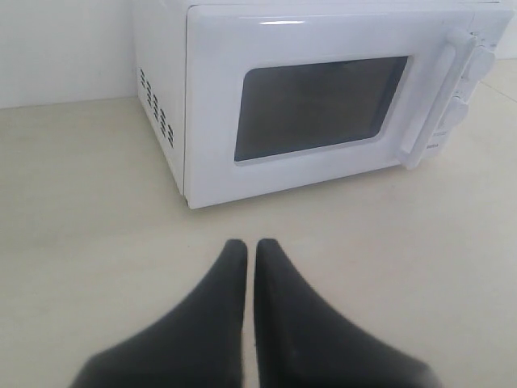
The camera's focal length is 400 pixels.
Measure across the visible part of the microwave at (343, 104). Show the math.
True size ≈ 48.3 cm
Edge pixels: (141, 104), (468, 104)
Size in the image = 468 − 141 = 327 px
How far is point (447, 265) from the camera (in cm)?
49.4
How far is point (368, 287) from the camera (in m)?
0.454
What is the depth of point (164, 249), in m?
0.465
